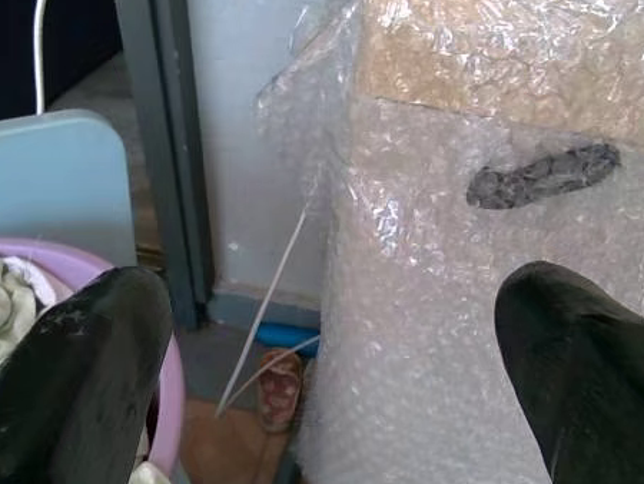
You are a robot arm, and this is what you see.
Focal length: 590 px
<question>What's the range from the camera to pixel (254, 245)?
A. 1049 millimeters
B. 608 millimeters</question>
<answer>A</answer>
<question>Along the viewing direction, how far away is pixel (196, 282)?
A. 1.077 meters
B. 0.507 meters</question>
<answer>A</answer>
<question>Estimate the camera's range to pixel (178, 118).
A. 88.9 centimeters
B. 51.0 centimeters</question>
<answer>A</answer>
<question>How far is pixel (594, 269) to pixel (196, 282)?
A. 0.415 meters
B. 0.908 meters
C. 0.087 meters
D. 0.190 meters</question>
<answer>B</answer>
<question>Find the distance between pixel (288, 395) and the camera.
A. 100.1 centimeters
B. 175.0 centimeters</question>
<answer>A</answer>
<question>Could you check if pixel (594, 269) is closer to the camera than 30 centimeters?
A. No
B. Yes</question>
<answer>B</answer>
